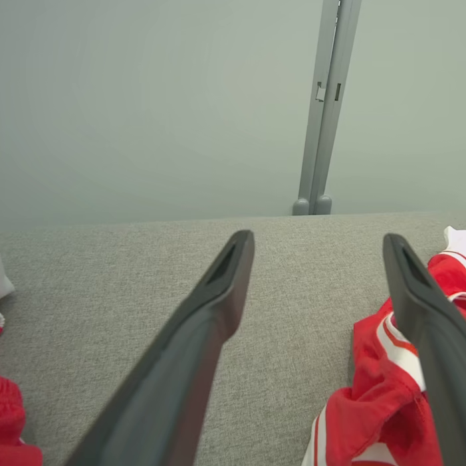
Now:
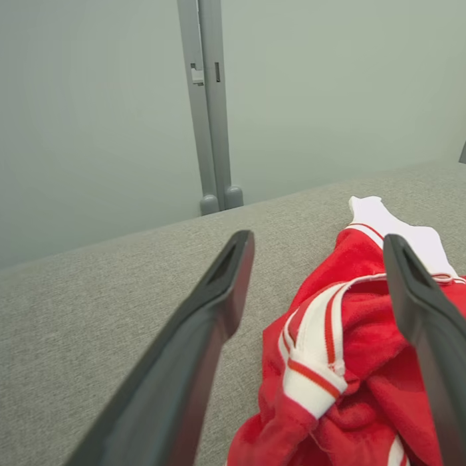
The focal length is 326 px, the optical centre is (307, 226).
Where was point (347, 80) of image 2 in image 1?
[455, 116]
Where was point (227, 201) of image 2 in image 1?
[317, 207]
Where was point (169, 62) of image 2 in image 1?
[299, 78]
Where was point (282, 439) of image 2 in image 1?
[393, 397]
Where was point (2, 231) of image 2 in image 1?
[134, 194]
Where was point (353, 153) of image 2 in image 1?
[446, 187]
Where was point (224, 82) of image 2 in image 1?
[341, 102]
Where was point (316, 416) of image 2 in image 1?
[421, 388]
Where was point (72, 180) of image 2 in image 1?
[197, 163]
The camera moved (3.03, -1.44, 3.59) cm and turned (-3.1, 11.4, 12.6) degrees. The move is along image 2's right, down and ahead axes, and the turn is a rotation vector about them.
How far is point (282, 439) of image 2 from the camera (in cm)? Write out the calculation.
Match in image 1: (393, 397)
Lens distortion: small
With the camera's turn undone = (393, 397) rotated by (3.1, -11.4, -12.6) degrees = (356, 354)
Shift in y = 354 - 439 = -85 px
Pixels from centre = 354 - 226 = 128 px
Depth = (focal length * move down - pixels from centre * move ahead) / shift = (326 * (-1.44) - 128 * 3.59) / (-85) = (-469.44 - 459.52) / (-85) = -928.96 / (-85) = 10.9 cm
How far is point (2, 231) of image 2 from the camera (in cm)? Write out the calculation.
Match in image 1: (134, 194)
Lens distortion: too large to triangulate
Estimated depth ≈ 47.3 cm
